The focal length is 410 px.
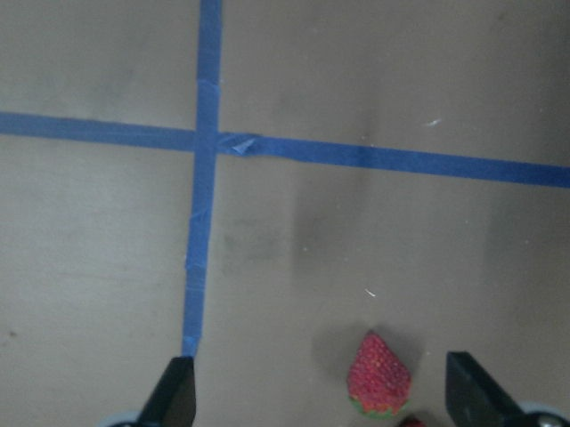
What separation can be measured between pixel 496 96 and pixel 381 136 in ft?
0.176

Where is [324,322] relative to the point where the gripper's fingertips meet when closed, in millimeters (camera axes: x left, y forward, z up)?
(-7, 52, 3)

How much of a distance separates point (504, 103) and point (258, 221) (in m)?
0.124

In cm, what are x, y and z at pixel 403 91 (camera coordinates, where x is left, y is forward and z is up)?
(-5.2, 18.4, 5.5)

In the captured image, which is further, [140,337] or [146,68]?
[140,337]

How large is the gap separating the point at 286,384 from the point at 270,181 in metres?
0.110

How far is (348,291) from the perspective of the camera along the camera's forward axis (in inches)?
8.19

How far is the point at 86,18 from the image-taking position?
0.175 metres

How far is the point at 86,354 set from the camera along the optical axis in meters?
0.214

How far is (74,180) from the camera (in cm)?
19.2

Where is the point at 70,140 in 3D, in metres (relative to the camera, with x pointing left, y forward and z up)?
(0.098, 0.188, 0.034)

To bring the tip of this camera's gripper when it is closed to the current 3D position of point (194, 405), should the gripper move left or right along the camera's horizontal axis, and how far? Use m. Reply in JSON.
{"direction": "left", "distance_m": 0.045}

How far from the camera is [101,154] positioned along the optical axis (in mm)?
189

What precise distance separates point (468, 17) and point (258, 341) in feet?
0.592

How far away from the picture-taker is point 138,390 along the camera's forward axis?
22.0 centimetres

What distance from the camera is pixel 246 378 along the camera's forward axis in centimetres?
21.9

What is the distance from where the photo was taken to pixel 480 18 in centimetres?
17.7

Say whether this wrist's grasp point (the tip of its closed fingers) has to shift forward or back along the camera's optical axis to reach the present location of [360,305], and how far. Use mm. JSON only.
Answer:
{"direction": "forward", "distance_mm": 50}

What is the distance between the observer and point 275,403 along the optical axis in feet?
0.734

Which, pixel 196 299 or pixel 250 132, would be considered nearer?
pixel 250 132

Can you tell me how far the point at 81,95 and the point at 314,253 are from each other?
0.421ft

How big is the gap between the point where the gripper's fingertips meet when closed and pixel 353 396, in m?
0.054

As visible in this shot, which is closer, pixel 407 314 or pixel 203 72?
pixel 203 72

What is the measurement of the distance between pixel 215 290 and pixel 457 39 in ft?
0.527

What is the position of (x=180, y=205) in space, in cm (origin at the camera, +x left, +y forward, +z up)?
(5.0, 19.6, 0.5)
